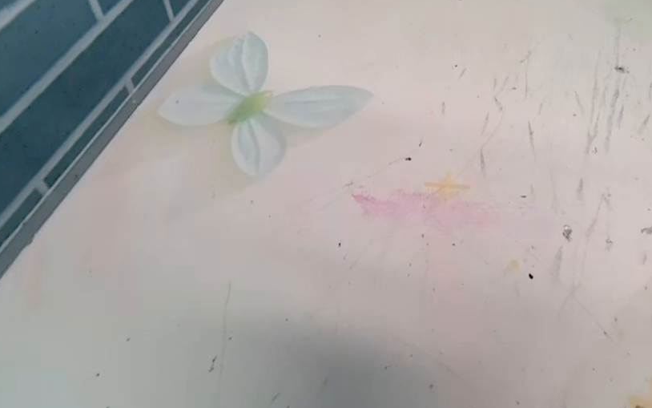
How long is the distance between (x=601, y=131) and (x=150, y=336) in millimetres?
257

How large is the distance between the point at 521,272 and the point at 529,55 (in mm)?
160

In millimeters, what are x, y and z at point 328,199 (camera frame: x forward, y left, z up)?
(288, -4, 1)

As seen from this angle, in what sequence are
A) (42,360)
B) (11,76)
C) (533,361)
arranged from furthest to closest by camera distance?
(11,76) > (42,360) > (533,361)

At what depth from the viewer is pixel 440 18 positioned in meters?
0.372

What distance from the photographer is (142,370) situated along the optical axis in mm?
245

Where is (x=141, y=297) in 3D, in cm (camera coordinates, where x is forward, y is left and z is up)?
(26.7, 8.0, -4.0)

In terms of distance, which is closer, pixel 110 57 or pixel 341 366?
pixel 341 366

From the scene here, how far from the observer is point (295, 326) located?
24.8cm

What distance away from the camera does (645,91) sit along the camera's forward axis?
0.311 metres

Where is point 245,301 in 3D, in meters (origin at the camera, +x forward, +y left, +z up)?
(0.258, 0.033, -0.042)

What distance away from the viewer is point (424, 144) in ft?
0.996

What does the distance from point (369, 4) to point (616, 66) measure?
0.580ft

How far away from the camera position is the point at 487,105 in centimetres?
31.7

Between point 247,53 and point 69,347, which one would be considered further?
point 247,53

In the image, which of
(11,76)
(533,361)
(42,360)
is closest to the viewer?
(533,361)

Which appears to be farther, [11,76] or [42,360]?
[11,76]

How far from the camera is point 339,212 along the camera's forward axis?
0.282 m

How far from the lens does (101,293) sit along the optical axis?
270mm

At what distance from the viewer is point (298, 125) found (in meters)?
0.322

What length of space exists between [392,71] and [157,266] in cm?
17.4

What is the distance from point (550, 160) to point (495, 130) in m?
0.037

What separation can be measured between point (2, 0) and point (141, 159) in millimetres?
103
